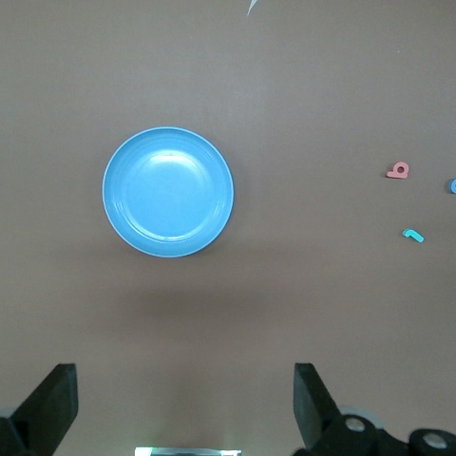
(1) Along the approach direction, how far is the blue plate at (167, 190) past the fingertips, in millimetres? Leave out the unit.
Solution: 418
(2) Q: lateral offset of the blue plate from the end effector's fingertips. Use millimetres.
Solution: left by 56
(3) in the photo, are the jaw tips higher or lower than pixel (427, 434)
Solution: higher
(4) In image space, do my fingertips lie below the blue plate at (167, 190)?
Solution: yes
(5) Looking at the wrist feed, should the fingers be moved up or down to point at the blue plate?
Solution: up
